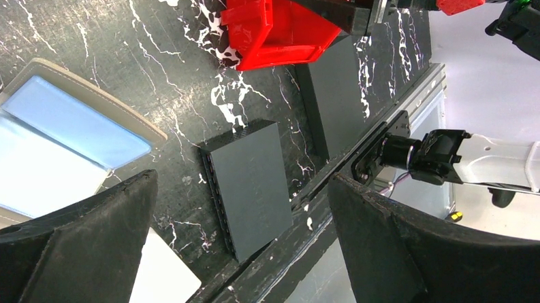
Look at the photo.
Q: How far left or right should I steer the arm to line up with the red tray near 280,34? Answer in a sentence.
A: The arm's lateral step to align the jaws with the red tray near 280,34 is 4.5 cm to the right.
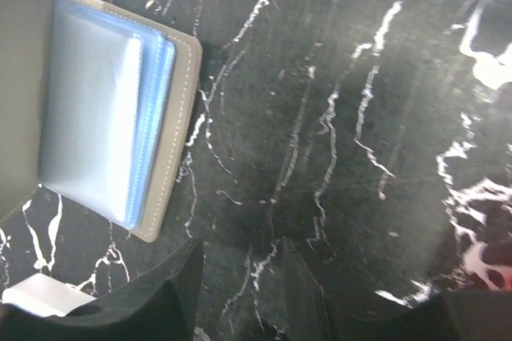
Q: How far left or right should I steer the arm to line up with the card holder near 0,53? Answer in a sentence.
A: The arm's lateral step to align the jaws with the card holder near 0,53 is 9.4 cm to the left.
